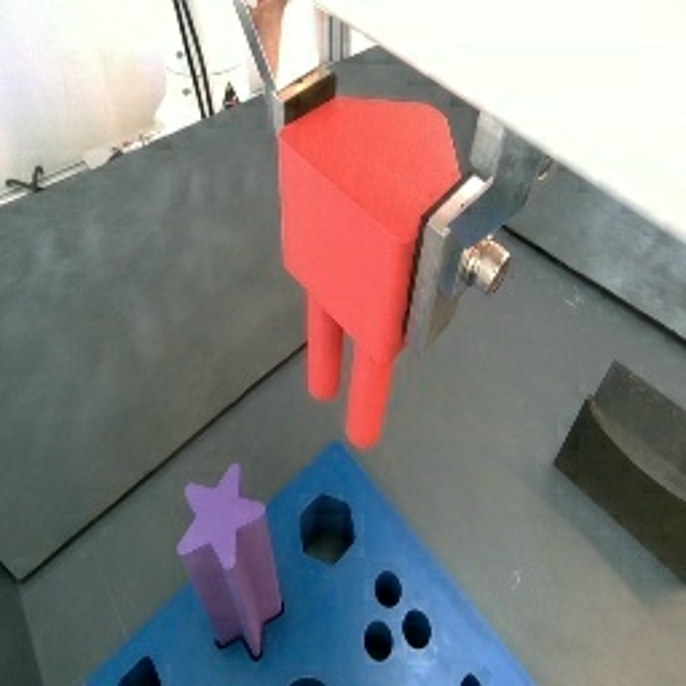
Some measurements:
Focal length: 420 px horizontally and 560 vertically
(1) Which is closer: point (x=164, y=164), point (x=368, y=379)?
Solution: point (x=368, y=379)
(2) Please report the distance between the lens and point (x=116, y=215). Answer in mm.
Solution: approx. 381 mm
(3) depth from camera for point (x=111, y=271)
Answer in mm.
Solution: approx. 377 mm
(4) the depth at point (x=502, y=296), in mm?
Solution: approx. 534 mm
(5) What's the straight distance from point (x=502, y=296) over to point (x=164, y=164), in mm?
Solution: approx. 409 mm
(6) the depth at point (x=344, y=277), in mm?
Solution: approx. 131 mm
